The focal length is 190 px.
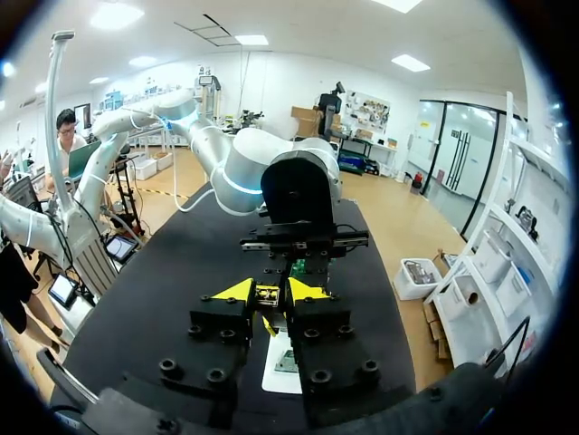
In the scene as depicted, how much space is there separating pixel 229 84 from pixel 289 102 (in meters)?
1.357

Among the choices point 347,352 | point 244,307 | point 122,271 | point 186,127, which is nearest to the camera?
point 347,352

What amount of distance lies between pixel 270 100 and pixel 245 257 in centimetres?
382.2

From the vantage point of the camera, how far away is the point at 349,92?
127.62 inches

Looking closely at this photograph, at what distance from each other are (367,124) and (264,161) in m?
4.161

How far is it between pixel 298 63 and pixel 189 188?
3.205 m

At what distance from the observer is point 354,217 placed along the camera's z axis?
69.4 centimetres

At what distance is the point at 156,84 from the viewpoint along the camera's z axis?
127.19 inches

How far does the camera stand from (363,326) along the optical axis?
1.033 feet

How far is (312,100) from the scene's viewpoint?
339.6cm

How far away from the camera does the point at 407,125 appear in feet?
10.945

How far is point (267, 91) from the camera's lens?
3360 millimetres

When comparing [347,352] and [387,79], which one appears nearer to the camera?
[347,352]

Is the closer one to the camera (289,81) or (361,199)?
(361,199)

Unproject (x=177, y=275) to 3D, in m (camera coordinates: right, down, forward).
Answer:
(-0.229, 0.148, 0.381)

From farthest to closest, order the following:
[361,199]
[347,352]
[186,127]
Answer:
[361,199] > [186,127] > [347,352]

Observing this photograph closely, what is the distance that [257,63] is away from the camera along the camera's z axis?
3066mm

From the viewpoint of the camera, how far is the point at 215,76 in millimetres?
3229

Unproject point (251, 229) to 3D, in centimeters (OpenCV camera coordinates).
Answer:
(-7.8, 5.6, 56.2)

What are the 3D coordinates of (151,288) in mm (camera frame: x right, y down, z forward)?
(-278, 172, 330)

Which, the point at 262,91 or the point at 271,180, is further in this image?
the point at 262,91

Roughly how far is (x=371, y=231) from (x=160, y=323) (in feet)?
6.779

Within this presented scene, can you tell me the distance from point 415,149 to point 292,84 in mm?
3197
